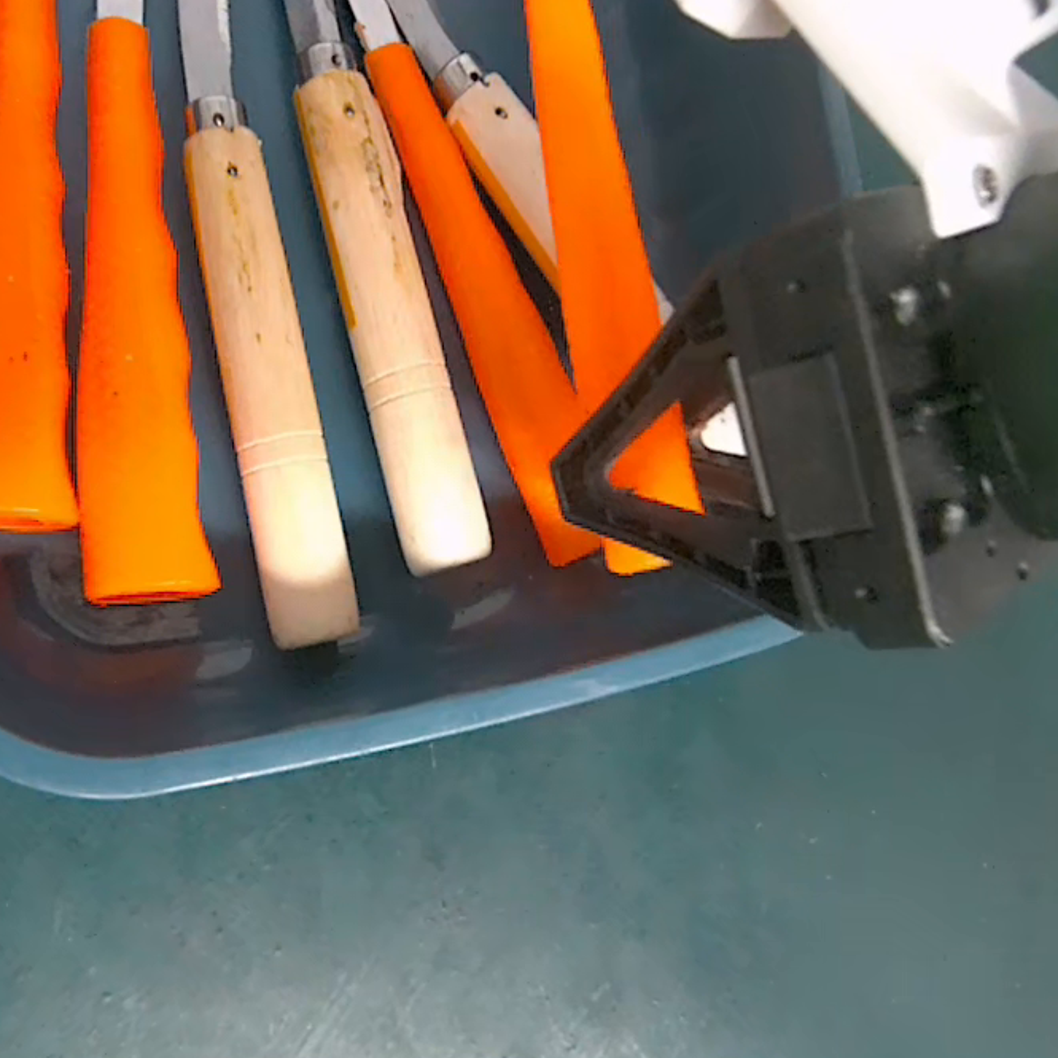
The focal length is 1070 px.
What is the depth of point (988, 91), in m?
0.172
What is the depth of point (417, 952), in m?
0.304
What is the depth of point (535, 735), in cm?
32.1
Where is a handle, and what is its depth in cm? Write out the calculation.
Location: (260, 347)
Endpoints: (216, 129), (319, 644)
Span in the image = sqrt((319 - 216)^2 + (644 - 129)^2) = 525 px
Actual span: about 12.9 cm
Depth = focal length * actual span / span in the image = 1070 * 12.9 / 525 = 26.3 cm
